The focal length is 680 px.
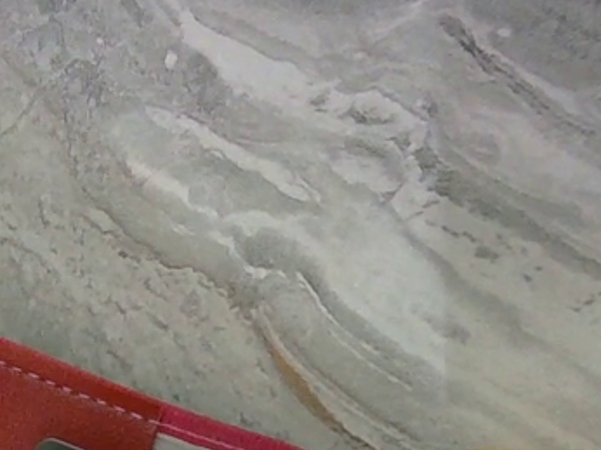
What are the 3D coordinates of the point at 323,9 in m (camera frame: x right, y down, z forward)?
(0.003, -0.034, 0.110)

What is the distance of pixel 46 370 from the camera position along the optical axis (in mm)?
112

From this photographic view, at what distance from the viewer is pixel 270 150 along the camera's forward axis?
0.364 feet

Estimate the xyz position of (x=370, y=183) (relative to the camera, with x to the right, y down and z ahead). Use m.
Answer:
(0.010, -0.006, 0.107)

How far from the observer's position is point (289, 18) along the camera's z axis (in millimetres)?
111

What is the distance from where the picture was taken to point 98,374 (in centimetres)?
11.6

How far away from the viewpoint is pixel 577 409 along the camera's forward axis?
98 millimetres

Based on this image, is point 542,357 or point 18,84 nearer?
point 542,357

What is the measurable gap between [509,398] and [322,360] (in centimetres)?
2.7

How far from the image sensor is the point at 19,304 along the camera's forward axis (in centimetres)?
12.0

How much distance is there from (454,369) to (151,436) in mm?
48

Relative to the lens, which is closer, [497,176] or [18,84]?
[497,176]

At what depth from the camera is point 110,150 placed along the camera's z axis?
11.8 centimetres

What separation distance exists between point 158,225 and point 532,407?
6.4 cm

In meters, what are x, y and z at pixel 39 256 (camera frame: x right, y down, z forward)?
(-0.048, 0.006, 0.120)

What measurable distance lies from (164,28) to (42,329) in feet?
0.191

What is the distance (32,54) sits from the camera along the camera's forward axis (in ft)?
0.402

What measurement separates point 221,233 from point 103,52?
0.131ft

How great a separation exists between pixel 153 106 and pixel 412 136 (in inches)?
1.73

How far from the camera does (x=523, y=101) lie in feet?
0.336
